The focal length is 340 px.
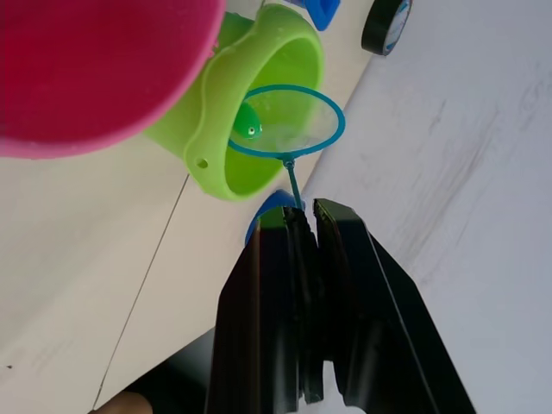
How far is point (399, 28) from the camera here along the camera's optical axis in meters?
0.54

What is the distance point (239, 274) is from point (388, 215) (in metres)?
0.64

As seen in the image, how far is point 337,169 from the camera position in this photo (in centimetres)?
68.9

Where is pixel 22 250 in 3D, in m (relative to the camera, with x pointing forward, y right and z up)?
(0.208, -0.158, -0.029)

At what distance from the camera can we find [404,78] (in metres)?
0.63

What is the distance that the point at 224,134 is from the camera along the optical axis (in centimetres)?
18.0

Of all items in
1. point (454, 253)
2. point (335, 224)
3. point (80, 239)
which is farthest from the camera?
point (454, 253)

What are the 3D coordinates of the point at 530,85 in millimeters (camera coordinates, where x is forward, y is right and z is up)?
(559, 426, 199)

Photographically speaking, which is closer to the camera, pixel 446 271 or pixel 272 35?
pixel 272 35

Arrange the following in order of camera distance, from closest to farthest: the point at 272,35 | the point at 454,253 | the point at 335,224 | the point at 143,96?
the point at 335,224
the point at 143,96
the point at 272,35
the point at 454,253

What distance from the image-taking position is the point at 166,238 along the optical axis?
1.112 feet

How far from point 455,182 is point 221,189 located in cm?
54.6

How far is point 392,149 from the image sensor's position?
2.128 feet

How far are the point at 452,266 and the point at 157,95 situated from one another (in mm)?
637

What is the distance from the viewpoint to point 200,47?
131 mm

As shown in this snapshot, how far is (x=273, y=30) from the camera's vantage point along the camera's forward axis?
0.17 meters

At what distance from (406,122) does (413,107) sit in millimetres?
29

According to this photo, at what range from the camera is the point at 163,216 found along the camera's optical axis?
316 millimetres

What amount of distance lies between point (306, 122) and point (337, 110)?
0.076 feet

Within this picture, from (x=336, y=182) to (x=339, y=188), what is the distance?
0.044 ft

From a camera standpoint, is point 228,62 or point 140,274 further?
point 140,274

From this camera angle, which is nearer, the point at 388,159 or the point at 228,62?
the point at 228,62

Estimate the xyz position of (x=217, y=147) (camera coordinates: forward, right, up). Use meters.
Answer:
(0.181, -0.031, 0.031)
